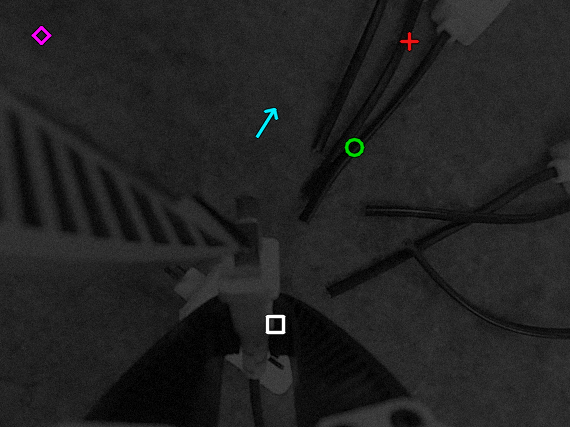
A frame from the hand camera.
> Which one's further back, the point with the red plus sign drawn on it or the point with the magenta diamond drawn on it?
The more distant is the point with the red plus sign drawn on it.
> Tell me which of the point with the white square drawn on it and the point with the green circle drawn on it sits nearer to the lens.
Should be the point with the white square drawn on it.
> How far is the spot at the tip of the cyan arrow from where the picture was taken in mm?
Roughly 181 mm from the viewpoint.
